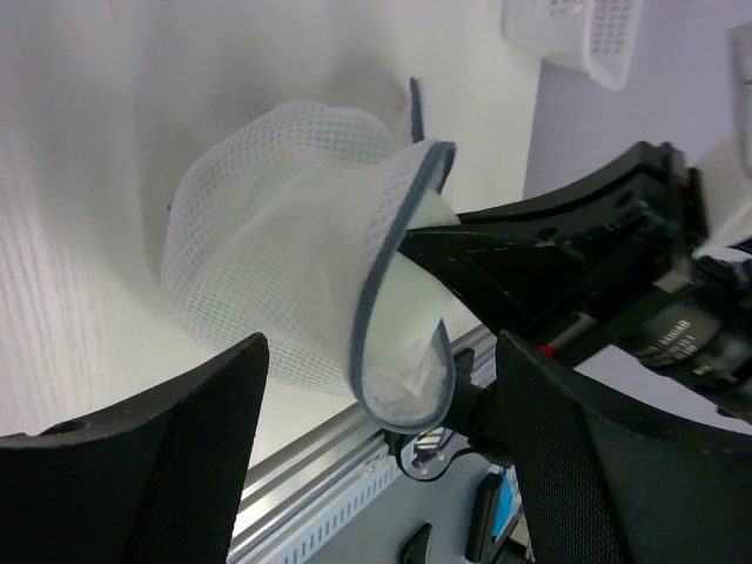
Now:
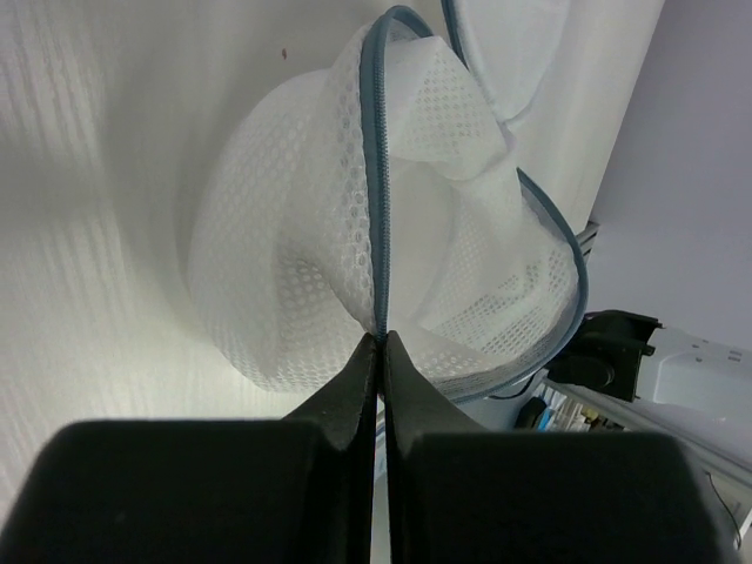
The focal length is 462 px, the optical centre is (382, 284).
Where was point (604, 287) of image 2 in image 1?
hidden
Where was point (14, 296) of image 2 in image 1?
out of view
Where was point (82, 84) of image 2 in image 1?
[14, 246]
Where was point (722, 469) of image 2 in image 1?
hidden
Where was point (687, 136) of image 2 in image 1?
hidden
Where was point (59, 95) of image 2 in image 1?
out of view
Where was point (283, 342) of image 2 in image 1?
hidden
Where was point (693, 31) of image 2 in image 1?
[563, 140]
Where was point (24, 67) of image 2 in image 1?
out of view
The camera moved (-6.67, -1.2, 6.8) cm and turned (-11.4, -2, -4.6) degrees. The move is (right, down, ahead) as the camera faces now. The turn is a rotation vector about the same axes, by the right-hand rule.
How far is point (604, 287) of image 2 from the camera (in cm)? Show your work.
Same point in image 1: hidden, so can't triangulate
Depth ≈ 76.0 cm
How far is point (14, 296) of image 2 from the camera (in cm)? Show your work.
Same point in image 1: out of view, so can't triangulate
Depth ≈ 14.0 cm
